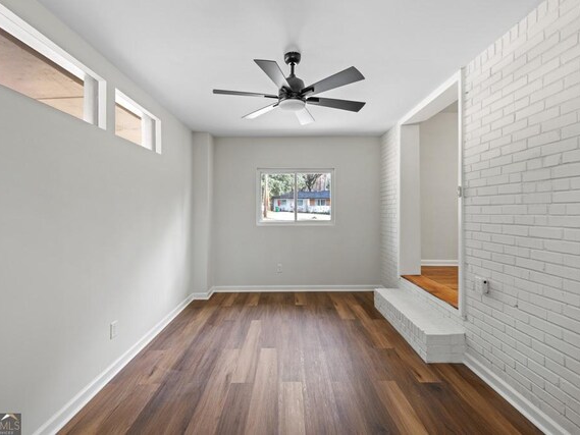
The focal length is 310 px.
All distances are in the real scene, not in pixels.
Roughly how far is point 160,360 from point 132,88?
252 centimetres

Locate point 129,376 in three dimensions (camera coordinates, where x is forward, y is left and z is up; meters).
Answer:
(2.44, 1.29, -1.28)

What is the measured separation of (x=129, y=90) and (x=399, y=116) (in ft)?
10.5

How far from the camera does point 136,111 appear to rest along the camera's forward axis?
3.10 metres

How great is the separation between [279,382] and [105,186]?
80.2 inches

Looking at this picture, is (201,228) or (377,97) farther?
(201,228)

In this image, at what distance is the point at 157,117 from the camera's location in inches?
134

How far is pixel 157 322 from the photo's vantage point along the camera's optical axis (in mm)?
3334

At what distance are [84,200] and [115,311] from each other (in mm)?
981

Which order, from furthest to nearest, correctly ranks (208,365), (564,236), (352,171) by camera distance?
(352,171) > (208,365) > (564,236)

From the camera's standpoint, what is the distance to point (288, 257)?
5.08 metres

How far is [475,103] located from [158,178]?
10.4 feet

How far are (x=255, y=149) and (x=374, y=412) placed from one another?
4025 millimetres

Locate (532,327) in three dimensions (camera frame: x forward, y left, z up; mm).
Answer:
(1988, -1538, -699)

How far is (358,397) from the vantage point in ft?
7.16

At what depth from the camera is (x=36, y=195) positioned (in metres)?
1.70

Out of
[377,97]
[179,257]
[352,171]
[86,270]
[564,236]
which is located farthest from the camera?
[352,171]

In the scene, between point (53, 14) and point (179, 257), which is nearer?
point (53, 14)

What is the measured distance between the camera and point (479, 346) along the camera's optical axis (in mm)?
2520

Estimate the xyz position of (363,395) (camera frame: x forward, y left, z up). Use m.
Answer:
(2.21, -0.52, -1.28)

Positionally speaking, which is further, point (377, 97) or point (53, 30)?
point (377, 97)

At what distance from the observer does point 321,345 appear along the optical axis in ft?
9.90

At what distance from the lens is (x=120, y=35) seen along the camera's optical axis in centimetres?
211
